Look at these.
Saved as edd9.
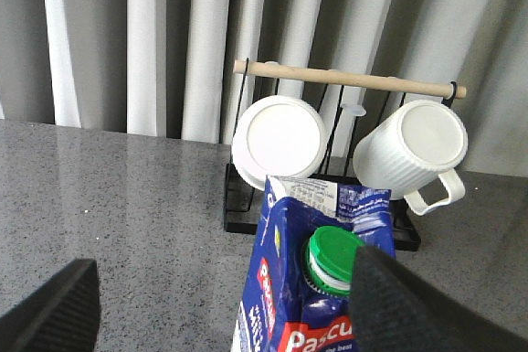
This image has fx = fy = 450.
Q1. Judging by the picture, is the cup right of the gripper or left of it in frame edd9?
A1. right

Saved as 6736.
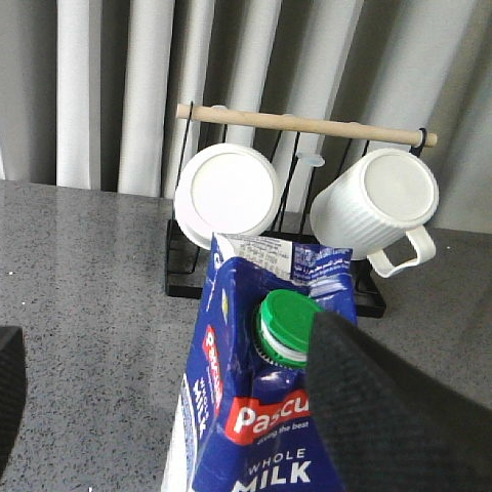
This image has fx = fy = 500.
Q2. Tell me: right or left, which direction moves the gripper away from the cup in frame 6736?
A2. left

